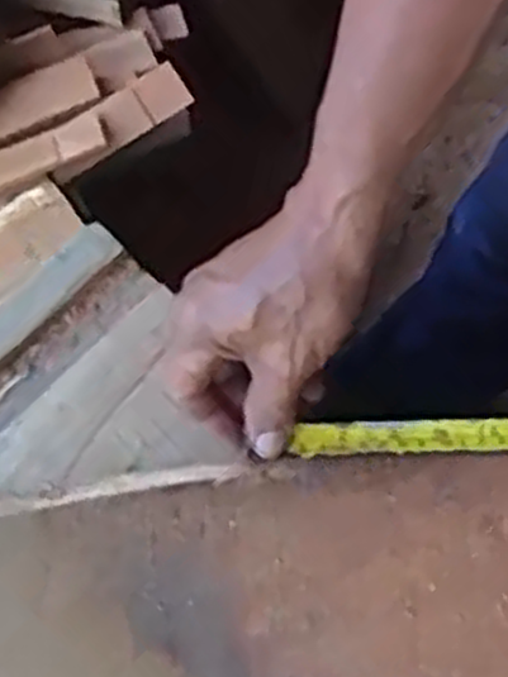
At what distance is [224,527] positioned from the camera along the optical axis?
47.5 centimetres

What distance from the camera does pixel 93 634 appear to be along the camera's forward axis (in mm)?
476

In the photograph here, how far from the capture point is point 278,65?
4.735 feet

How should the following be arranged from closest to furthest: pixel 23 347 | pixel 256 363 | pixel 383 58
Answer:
pixel 383 58 → pixel 256 363 → pixel 23 347

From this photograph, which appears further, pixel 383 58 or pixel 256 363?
pixel 256 363

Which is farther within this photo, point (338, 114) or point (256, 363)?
point (256, 363)

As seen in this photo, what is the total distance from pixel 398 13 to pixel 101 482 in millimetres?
263

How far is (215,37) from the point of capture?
4.514 ft

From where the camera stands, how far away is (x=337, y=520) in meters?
0.47

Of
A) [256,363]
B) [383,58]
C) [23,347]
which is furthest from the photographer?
[23,347]

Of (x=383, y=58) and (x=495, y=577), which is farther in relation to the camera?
(x=495, y=577)

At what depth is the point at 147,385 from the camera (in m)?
0.52

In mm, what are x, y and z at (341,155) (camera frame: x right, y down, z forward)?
(37, -76, 402)

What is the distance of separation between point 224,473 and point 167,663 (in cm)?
9.4

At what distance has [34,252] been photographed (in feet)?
2.46

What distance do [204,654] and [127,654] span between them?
39 mm

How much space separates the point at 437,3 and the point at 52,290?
10.58 inches

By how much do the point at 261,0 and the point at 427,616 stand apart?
110.5 centimetres

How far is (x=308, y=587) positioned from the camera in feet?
1.53

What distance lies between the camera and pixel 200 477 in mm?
484

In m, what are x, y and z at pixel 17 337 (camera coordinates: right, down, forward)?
(-0.125, 0.000, 0.539)

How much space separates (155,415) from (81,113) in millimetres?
338

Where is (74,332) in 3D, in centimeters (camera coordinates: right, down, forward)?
(-9.7, -0.3, 54.7)
